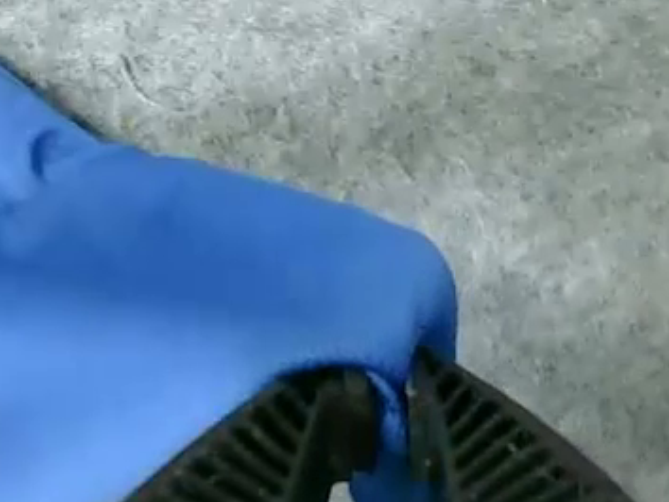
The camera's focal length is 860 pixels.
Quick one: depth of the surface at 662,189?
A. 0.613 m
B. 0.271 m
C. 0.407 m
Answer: B
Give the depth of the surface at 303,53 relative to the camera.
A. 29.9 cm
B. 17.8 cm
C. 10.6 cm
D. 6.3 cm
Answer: A
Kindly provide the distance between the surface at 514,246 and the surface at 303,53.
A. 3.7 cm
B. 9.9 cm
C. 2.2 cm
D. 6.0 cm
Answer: B
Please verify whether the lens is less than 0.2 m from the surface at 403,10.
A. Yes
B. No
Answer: B
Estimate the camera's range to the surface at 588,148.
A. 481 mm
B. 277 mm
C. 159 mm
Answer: B
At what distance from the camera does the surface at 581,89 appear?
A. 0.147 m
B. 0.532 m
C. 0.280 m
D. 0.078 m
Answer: C
